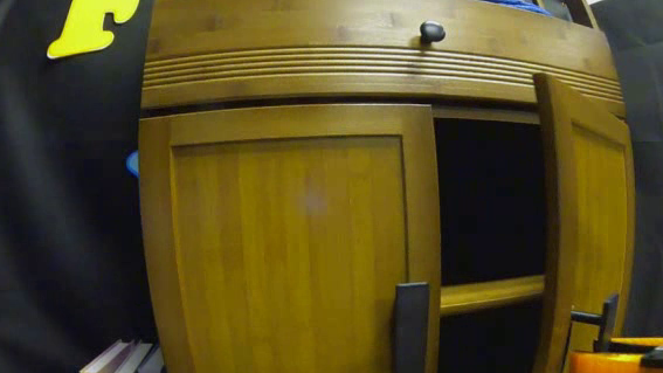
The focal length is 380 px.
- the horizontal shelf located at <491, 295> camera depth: 402mm
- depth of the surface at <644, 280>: 674mm
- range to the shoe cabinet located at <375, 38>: 362mm
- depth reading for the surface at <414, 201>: 360mm
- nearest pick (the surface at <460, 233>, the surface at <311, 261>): the surface at <311, 261>
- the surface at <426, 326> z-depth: 318mm
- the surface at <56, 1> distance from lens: 683mm
